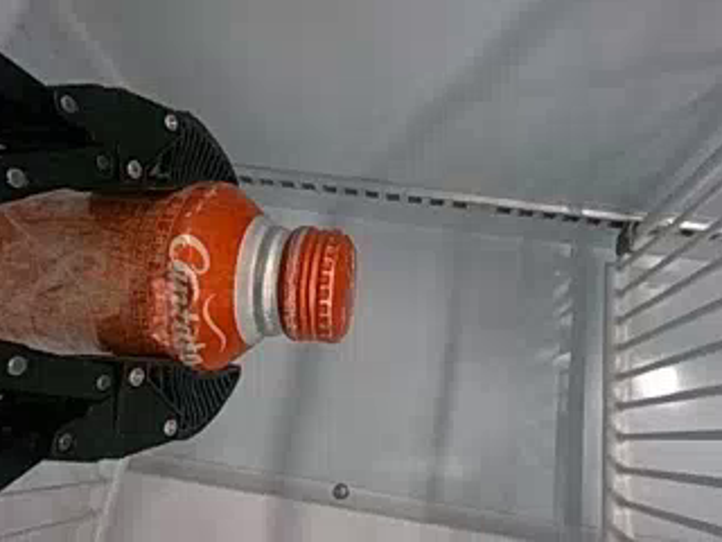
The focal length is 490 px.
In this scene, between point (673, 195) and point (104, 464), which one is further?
point (104, 464)

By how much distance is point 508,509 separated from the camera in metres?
0.29

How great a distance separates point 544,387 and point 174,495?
231 mm

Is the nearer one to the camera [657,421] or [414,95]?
[414,95]

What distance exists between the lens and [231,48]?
21.9 cm

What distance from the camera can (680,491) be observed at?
27.3 cm

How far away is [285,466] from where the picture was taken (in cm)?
30.3

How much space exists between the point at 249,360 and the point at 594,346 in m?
0.22

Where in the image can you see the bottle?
(213, 276)

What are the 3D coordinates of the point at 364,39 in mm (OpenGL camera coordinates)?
(2, 94, -199)

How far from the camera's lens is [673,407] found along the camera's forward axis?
11.15 inches

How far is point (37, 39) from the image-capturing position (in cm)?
19.7

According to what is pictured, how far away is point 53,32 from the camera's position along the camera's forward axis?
0.20 m

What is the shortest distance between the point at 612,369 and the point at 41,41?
0.32m

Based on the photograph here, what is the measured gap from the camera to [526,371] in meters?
0.31

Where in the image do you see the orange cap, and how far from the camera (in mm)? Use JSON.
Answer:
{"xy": [321, 283], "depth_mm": 157}

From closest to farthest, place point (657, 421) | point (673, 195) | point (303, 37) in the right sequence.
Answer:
point (303, 37), point (673, 195), point (657, 421)

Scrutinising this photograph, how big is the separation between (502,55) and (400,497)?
9.70 inches

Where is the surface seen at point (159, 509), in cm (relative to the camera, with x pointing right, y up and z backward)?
(-11.5, -13.7, -28.7)
